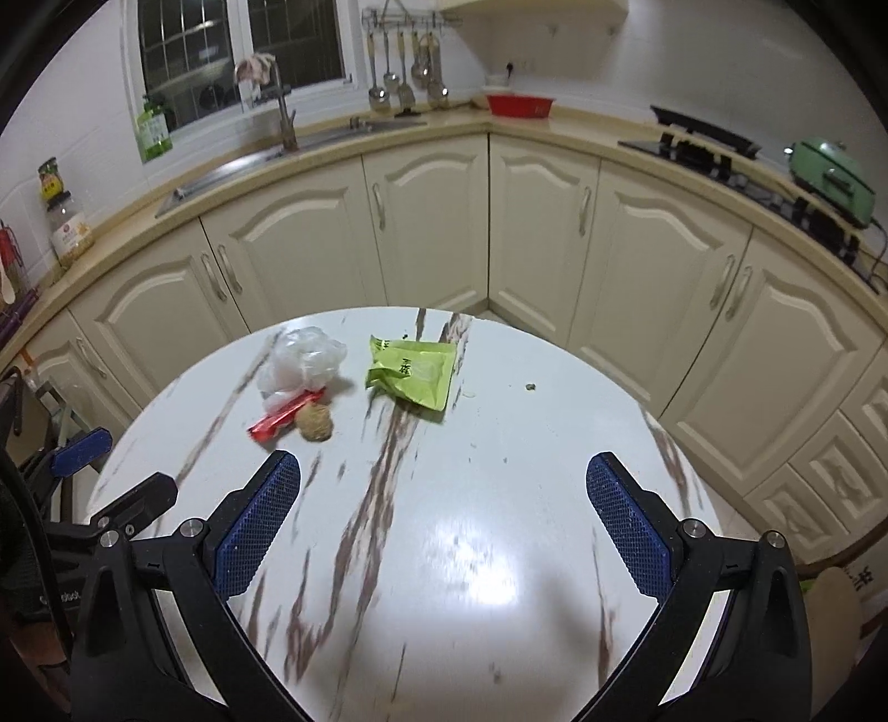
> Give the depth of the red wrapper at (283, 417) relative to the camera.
24.4cm.
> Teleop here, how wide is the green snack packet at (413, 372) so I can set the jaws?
6.5cm.
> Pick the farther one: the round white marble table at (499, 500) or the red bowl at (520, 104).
The red bowl.
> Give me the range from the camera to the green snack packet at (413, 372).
25.9cm.
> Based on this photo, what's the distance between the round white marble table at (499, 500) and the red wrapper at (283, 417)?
17.1cm.
